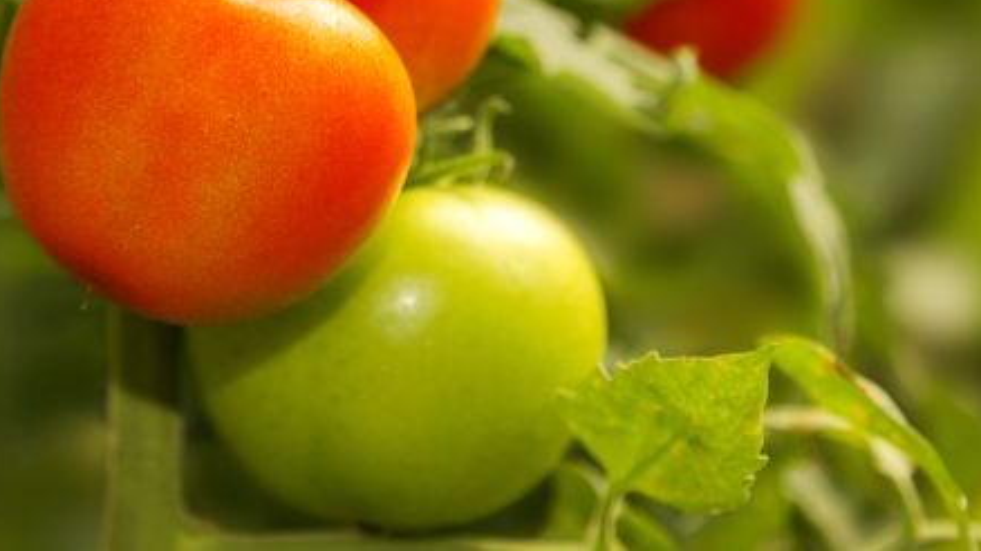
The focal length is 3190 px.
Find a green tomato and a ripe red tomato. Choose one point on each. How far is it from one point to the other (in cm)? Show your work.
Green tomato: at (413, 366), depth ~ 52.3 cm
Ripe red tomato: at (195, 122), depth ~ 46.5 cm
Offset in the image plane ~ 5.2 cm
Depth offset = 52.3 - 46.5 = 5.8 cm
Straight-line distance = sqrt(offset in the image plane**2 + depth offset**2) = sqrt(5.2**2 + 5.8**2) = 7.8 cm
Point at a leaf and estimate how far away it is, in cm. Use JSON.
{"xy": [690, 122], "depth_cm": 59.2}
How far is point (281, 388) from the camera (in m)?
0.53
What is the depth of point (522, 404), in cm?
52.8
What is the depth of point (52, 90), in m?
0.47
